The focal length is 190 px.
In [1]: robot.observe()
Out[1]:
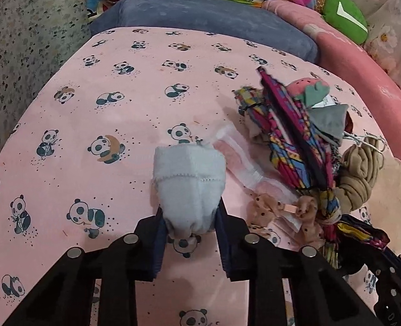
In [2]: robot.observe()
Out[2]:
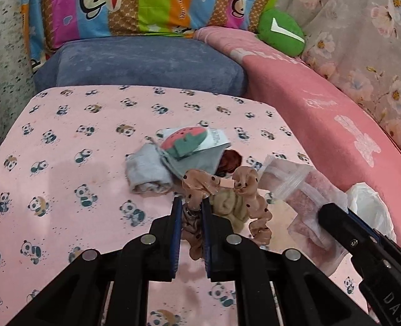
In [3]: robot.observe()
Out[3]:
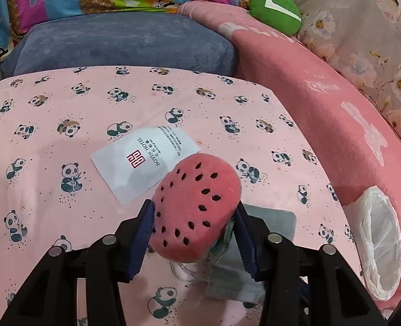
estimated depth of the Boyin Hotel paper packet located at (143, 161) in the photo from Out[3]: 19.8 cm
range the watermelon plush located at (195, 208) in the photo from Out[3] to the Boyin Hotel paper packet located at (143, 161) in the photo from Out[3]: 11.5 cm
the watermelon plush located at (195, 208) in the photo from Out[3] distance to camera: 10.2 cm
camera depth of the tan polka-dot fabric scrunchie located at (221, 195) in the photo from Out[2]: 12.5 cm
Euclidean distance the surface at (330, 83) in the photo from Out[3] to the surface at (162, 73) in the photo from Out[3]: 59.3 cm
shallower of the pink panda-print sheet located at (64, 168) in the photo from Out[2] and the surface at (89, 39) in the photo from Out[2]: the pink panda-print sheet located at (64, 168) in the photo from Out[2]
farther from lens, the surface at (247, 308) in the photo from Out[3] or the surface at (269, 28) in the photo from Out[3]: the surface at (269, 28) in the photo from Out[3]
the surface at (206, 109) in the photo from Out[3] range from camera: 29.5 cm
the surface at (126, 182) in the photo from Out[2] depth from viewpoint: 25.7 cm
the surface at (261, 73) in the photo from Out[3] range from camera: 54.3 cm
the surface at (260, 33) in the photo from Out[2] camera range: 101.9 cm
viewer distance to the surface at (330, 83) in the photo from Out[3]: 53.6 cm
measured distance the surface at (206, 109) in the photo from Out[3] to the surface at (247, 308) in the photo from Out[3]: 27.6 cm
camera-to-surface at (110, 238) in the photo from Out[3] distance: 7.6 cm
